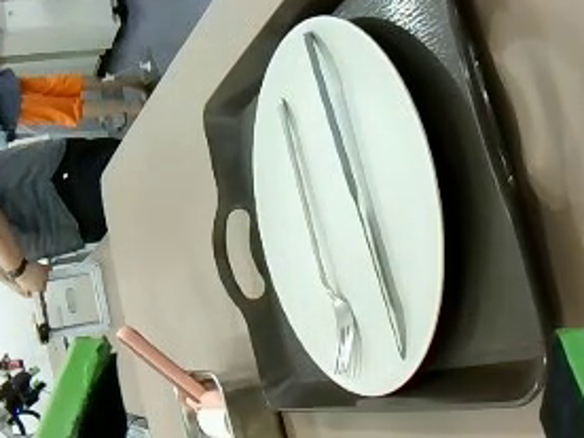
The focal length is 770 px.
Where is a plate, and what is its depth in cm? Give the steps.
Location: (348, 204)
Edge pixels: (317, 18), (380, 394)
Span in pixels = sqrt((380 - 317)^2 + (394 - 18)^2) = 381 px
True span: about 25.4 cm
Depth = focal length * true span / span in pixels = 770 * 25.4 / 381 = 51.3 cm
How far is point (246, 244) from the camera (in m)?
0.73
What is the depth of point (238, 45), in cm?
70.1
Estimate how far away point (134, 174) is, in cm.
110.4
